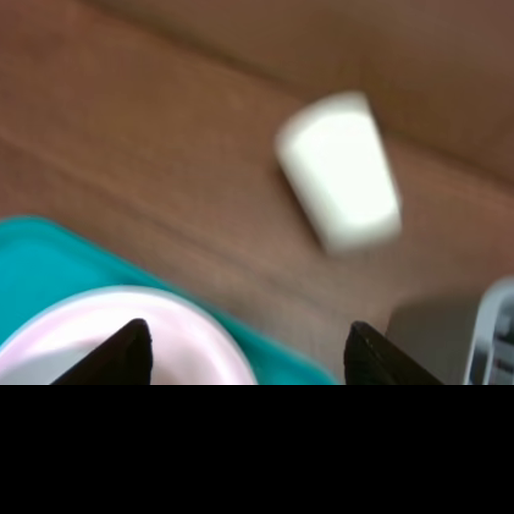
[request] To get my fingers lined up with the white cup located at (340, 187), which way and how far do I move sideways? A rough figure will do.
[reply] Right: 6 cm
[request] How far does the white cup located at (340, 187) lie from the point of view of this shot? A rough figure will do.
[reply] 28 cm
